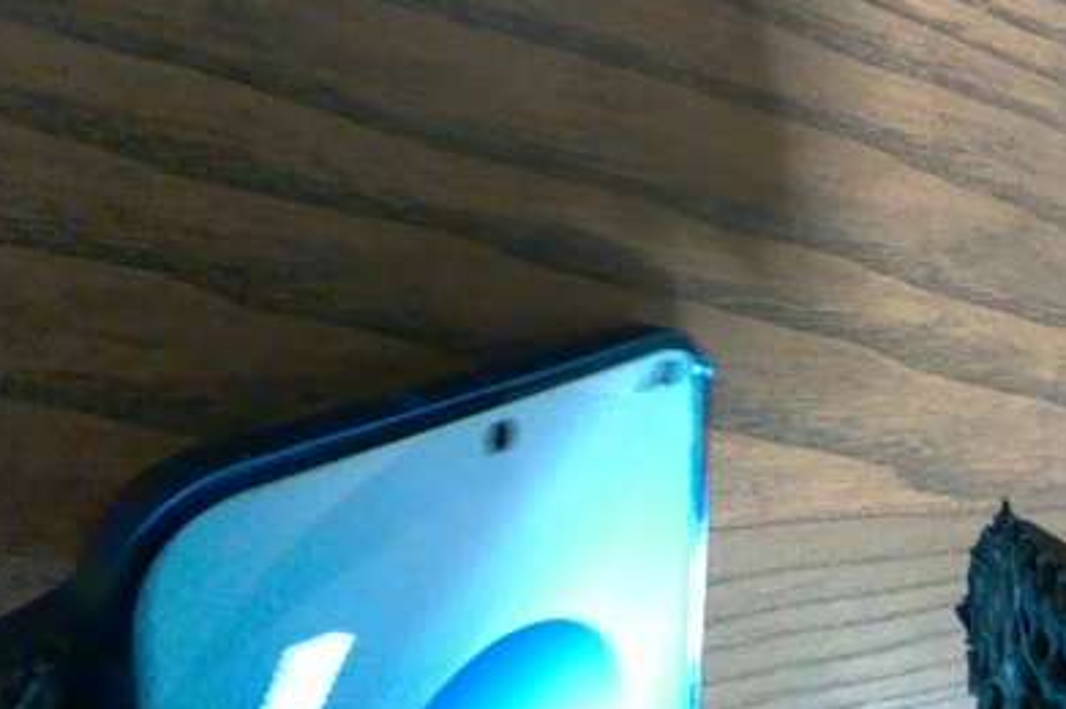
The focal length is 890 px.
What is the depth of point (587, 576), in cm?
10.2
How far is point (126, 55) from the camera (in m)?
0.08
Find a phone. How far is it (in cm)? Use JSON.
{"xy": [402, 574], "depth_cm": 8.7}
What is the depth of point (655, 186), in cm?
11.6
